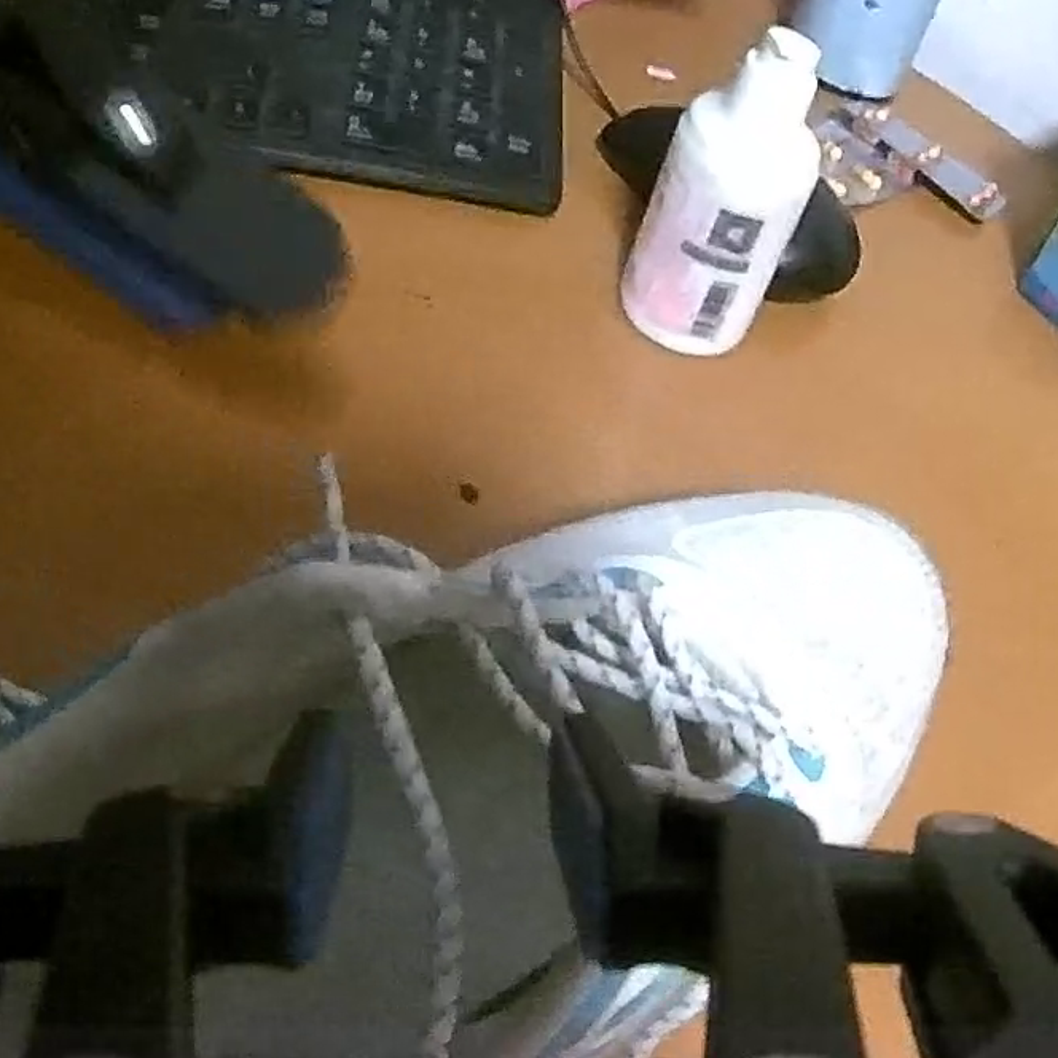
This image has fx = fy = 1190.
Measured against the black keyboard at <391, 75>, the shoe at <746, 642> falls to the right in the image.
Shifting the black keyboard at <391, 75> onto where the white bottle at <746, 161> is means going, along the camera's axes, 4 inches right, 2 inches down and 4 inches back.
the black keyboard at <391, 75> is the destination; in depth from the camera, the shoe goes farther
Vertical direction of the black keyboard at <391, 75> from the shoe in the frame: up
